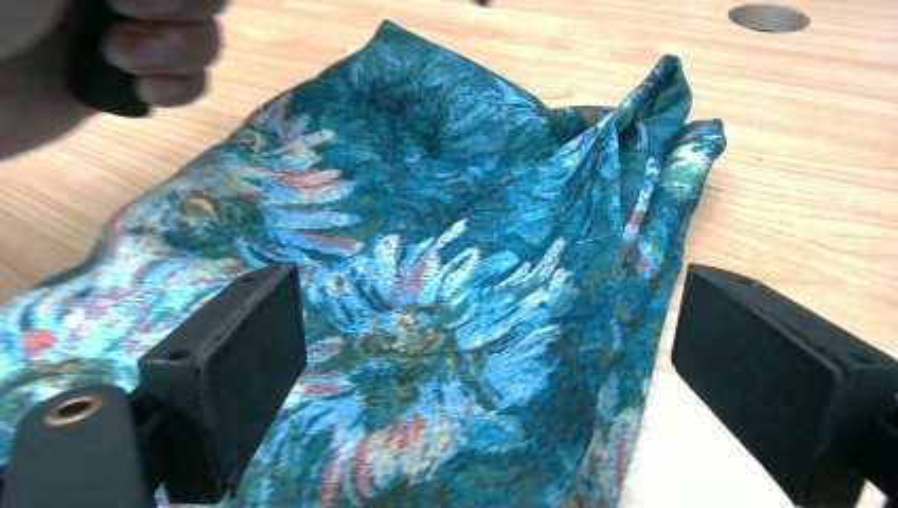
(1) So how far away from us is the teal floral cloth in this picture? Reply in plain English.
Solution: The estimated depth of the teal floral cloth from the camera is 16.1 centimeters.
